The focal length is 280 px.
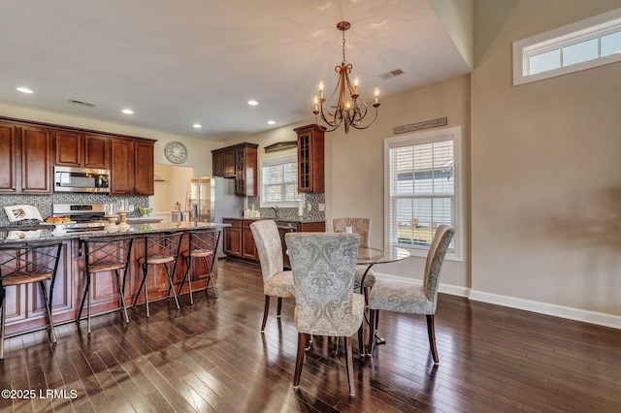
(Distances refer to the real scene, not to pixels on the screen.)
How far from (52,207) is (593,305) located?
319 inches

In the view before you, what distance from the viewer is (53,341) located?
8.37 feet

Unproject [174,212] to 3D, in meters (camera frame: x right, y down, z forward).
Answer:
(-3.72, 0.17, 7.73)

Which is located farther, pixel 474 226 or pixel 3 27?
pixel 474 226

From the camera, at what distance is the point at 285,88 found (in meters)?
4.19

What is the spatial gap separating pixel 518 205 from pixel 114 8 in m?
4.60

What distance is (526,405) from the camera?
5.76 feet

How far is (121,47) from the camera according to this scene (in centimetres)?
304

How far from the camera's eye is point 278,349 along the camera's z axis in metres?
2.46

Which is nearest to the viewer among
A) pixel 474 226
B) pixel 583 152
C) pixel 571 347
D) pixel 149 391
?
pixel 149 391

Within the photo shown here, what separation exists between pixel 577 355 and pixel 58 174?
7.50 metres

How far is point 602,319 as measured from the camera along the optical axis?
291cm

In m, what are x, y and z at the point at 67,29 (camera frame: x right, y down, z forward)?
(-2.33, -1.69, 2.71)

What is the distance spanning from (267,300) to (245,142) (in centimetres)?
472

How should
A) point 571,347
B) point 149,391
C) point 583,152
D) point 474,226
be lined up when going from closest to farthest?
point 149,391
point 571,347
point 583,152
point 474,226

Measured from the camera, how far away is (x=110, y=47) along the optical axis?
9.94 feet

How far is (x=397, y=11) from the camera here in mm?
2506

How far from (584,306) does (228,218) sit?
19.7 ft

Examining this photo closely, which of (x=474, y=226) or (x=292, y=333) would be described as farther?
(x=474, y=226)

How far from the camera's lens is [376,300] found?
2289 mm

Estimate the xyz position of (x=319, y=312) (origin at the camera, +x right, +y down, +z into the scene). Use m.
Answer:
(0.06, 0.70, 1.88)

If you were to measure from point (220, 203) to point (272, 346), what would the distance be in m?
4.66
